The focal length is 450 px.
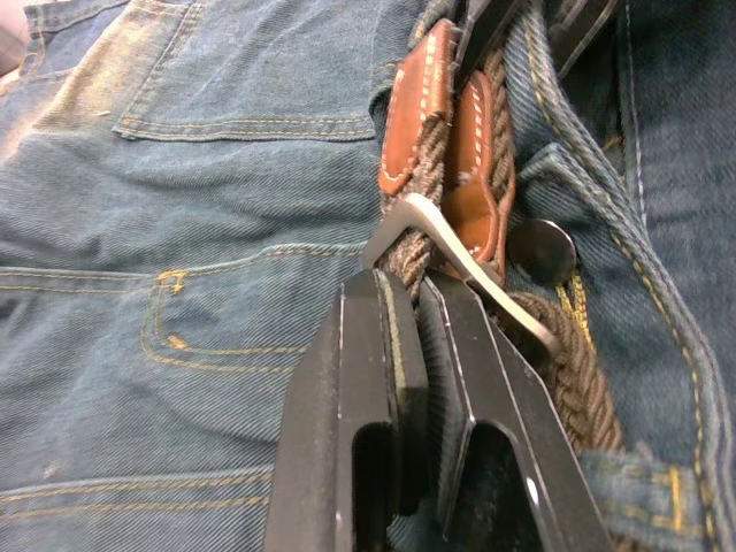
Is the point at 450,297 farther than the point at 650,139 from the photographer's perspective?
No

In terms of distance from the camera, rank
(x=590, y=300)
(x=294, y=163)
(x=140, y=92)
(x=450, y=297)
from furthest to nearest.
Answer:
(x=140, y=92) → (x=294, y=163) → (x=590, y=300) → (x=450, y=297)

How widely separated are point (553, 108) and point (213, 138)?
0.177 m

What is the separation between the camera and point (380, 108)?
0.423ft

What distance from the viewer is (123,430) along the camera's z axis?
0.165 metres

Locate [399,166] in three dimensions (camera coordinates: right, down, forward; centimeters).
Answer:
(0.8, -2.4, 9.8)

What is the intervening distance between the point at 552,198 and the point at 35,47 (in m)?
0.521

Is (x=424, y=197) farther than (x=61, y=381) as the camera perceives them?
No

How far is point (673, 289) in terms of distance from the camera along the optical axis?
0.087 m

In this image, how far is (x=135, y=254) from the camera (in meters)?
0.209

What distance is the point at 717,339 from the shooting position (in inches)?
3.61

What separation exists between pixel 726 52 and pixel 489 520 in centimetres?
13.9

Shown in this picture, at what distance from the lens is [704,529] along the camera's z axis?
0.065 m

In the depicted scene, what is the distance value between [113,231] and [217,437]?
0.124 meters

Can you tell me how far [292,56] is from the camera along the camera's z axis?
0.232m

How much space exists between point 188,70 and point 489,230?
24.9cm

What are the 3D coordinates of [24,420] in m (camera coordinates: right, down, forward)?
(-0.144, 0.062, 0.191)

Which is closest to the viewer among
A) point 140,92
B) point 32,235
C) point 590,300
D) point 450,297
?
point 450,297

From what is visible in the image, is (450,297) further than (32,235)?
No

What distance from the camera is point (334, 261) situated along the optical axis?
0.504 feet

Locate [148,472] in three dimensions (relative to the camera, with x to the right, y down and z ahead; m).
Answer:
(-0.073, 0.067, 0.153)

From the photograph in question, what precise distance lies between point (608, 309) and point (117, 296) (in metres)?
0.198

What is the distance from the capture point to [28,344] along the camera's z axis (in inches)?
8.21
